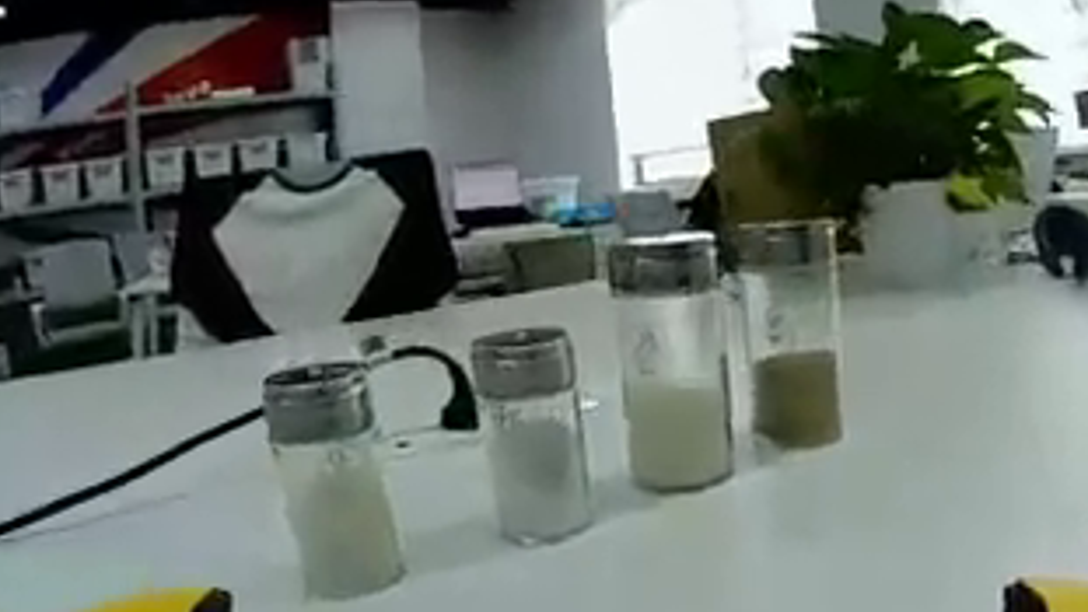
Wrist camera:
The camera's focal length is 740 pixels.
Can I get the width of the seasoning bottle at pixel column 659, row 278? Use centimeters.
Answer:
5.0
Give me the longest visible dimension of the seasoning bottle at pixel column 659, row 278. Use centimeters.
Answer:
12.1
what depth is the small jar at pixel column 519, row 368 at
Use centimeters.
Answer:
29.8
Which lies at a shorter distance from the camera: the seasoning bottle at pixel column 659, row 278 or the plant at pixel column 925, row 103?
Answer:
seasoning bottle
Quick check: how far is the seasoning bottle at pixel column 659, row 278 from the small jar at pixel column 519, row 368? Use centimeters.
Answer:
7.9
